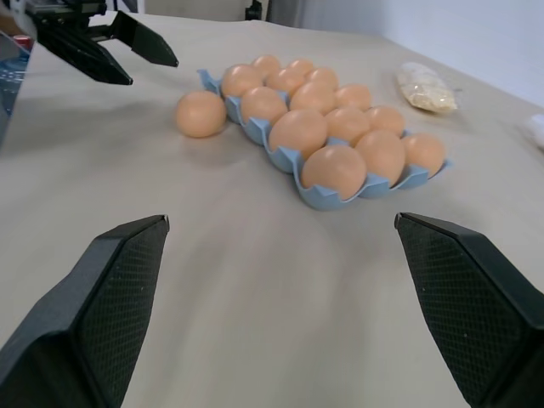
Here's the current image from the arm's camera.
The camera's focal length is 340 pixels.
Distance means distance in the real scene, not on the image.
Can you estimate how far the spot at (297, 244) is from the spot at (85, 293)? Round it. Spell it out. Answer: Sixteen centimetres.
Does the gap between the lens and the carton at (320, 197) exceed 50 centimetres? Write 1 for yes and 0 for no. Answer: 0
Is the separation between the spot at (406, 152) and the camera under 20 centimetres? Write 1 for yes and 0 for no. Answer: 0
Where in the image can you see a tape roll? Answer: Tape roll not visible.
